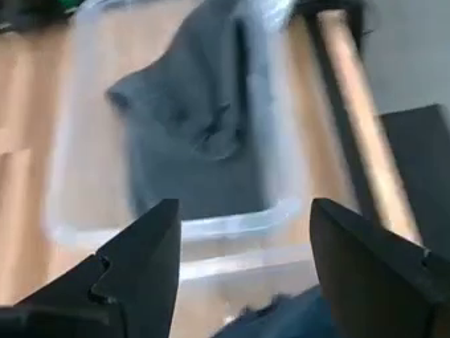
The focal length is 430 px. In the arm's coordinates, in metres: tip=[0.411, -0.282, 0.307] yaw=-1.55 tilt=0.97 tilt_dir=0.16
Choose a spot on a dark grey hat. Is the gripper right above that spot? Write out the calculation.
Dark grey hat: at (204, 101)
Where the gripper would land: (282, 328)
Offset right in the image ≈ -0.062 m
Offset up in the image ≈ 0.229 m
Image right, in the arm's axes = (cos(yaw), sin(yaw)) = (cos(-1.55), sin(-1.55)) = (0.021, -1.000)
Image up, in the arm's axes = (-sin(yaw), cos(yaw)) = (1.000, 0.021)
Move = offset right × image right + offset up × image up = -0.062 × (0.021, -1.000) + 0.229 × (1.000, 0.021) = (0.228, 0.067) m
New position = tip + move = (0.411, -0.282) + (0.228, 0.067) = (0.639, -0.215) m
Distance to move = √(0.228² + 0.067²) = 0.238 m
Lined up (within 0.02 m)? 0.238 ≥ 0.02, so no
